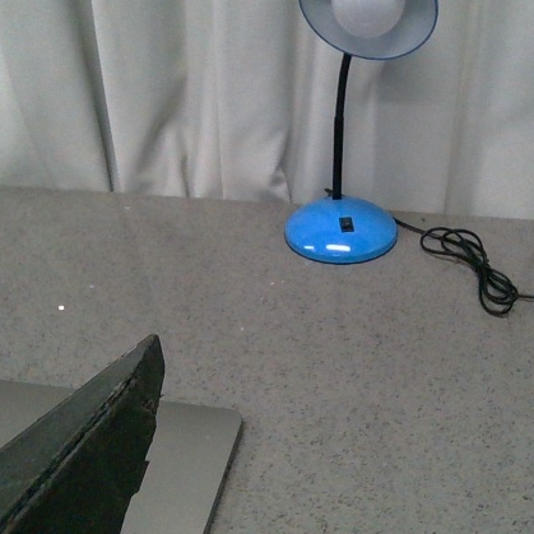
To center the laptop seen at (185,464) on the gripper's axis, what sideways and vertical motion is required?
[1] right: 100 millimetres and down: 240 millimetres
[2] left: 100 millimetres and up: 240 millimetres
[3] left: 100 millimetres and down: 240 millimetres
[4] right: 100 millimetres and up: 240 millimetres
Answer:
3
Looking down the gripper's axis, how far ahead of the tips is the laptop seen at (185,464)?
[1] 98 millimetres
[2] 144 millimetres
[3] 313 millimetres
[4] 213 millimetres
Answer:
2
